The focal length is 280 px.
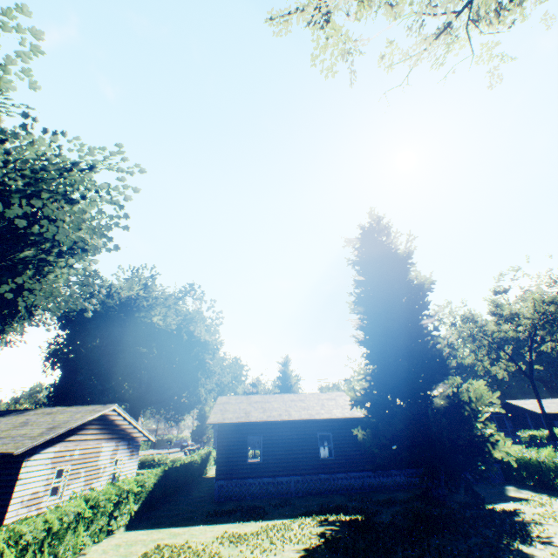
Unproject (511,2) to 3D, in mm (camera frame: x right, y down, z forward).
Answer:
(8172, -9736, 9812)

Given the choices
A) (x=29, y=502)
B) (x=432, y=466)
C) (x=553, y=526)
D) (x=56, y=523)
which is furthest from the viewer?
(x=432, y=466)

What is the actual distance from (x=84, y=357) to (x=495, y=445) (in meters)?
39.4

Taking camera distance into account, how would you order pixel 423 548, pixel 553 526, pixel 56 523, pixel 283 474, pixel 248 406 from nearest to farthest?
pixel 56 523, pixel 423 548, pixel 553 526, pixel 283 474, pixel 248 406

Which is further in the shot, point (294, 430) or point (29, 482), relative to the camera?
point (294, 430)

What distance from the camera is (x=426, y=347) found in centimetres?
1806

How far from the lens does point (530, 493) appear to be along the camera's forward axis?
1664 cm

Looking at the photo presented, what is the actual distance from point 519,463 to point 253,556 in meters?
19.6

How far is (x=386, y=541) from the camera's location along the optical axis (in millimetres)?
10734

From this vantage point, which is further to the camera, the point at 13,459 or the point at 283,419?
the point at 283,419

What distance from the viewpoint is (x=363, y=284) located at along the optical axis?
2350 cm

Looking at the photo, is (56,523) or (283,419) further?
(283,419)

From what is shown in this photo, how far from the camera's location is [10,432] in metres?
14.4

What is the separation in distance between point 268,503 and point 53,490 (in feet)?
55.8

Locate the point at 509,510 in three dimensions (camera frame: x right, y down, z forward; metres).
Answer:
(11.12, 11.16, 13.45)

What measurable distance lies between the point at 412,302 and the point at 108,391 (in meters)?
35.7

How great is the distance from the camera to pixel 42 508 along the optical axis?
538 inches

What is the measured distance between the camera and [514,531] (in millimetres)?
11094

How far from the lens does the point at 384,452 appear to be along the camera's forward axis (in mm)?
15273

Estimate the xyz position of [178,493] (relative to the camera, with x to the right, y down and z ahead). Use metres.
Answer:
(-7.55, 16.05, 20.92)

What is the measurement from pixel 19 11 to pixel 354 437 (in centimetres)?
3171

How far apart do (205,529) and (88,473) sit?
8772 millimetres

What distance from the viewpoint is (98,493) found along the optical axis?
39.1 feet
